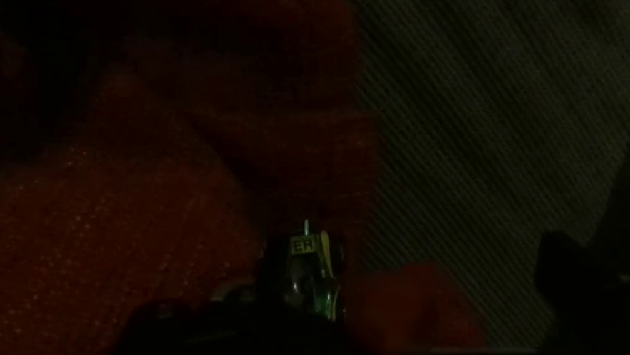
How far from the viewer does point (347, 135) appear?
0.921 feet

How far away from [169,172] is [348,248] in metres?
0.123

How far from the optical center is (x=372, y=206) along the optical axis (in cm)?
32.3

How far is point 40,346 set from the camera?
16.8 cm

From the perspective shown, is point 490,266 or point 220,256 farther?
point 490,266

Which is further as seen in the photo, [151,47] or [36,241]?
[151,47]

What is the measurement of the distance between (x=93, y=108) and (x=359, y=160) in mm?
148

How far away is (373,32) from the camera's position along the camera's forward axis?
0.967 ft

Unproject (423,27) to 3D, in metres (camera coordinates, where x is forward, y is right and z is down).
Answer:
(0.302, 0.071, -0.098)

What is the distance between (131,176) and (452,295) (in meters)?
0.234

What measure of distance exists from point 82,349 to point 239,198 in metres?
0.106

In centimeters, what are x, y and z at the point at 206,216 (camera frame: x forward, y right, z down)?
(21.6, -5.0, 1.8)

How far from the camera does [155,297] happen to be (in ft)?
0.614

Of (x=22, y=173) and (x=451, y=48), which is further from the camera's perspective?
(x=451, y=48)

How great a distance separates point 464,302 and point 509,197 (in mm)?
85

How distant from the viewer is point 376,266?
0.337 metres

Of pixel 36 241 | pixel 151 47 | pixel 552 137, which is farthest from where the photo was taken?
pixel 552 137

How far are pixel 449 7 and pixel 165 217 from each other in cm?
22.2

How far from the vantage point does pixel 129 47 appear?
246 millimetres

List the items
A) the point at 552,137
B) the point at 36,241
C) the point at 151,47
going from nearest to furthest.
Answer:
the point at 36,241
the point at 151,47
the point at 552,137

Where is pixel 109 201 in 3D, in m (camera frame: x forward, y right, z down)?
(0.204, -0.090, 0.011)

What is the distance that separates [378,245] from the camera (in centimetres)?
33.1

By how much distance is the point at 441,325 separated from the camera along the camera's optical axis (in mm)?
305
